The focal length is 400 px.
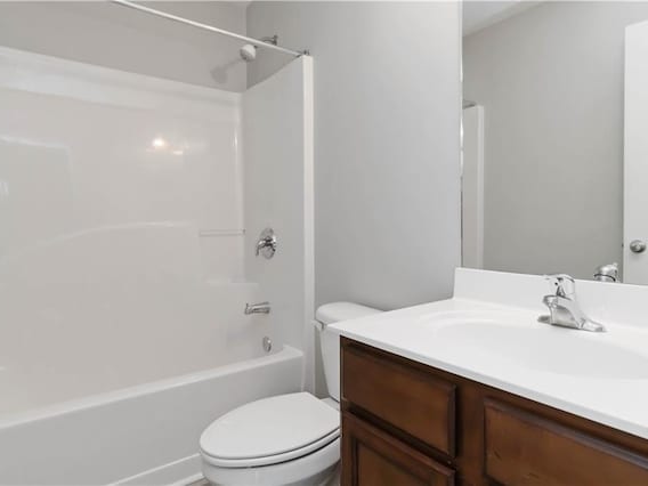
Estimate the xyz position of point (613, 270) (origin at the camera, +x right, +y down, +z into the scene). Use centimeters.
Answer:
(71, 7, 98)

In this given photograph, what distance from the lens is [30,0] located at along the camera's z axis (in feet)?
6.29

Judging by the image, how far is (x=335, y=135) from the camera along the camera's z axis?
1780mm

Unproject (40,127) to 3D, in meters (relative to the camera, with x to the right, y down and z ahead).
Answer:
(-1.37, -0.56, 1.90)

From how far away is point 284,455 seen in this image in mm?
1127

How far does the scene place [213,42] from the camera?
2.46 m

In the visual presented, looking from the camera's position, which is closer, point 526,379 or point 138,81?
point 526,379

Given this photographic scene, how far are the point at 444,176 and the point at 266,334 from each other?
1358mm

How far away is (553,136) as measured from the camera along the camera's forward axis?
1.11m

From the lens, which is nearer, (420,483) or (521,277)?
(420,483)

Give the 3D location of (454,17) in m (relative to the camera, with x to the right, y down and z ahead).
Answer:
(0.42, -0.72, 1.27)

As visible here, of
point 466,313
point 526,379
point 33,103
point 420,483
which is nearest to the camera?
point 526,379

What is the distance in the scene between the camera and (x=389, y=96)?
1506 mm

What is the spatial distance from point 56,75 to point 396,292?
75.9 inches

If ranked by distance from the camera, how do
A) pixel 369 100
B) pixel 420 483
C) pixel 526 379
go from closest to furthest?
pixel 526 379
pixel 420 483
pixel 369 100

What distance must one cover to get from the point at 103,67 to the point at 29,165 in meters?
0.62

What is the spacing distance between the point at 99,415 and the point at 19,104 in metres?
1.50

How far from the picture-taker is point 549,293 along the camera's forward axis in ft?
3.45

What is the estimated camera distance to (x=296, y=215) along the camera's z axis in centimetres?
198

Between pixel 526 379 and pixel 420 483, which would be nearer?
pixel 526 379

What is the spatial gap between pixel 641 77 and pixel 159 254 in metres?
2.16

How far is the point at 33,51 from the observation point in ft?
6.37

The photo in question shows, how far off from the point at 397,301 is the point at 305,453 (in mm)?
628
